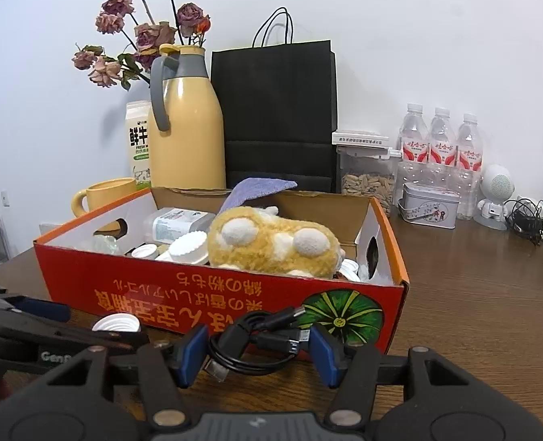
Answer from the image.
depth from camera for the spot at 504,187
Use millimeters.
roughly 481 mm
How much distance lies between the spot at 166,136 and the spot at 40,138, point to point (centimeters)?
roughly 90.9 cm
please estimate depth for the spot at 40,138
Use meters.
roughly 0.915 m
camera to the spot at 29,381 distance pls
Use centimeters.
roughly 14.8 cm
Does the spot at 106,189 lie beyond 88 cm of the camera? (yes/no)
no
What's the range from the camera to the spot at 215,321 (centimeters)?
roughly 19.8 cm
